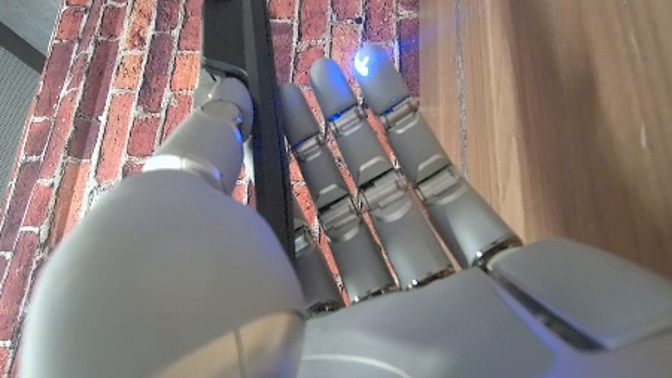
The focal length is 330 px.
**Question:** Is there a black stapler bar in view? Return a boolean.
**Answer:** true

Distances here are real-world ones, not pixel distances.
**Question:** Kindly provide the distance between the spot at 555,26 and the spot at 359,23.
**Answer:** 0.59 m

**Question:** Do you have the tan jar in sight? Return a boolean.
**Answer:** false

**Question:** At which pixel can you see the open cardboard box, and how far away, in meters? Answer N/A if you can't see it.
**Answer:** N/A

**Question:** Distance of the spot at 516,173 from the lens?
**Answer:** 0.21 m

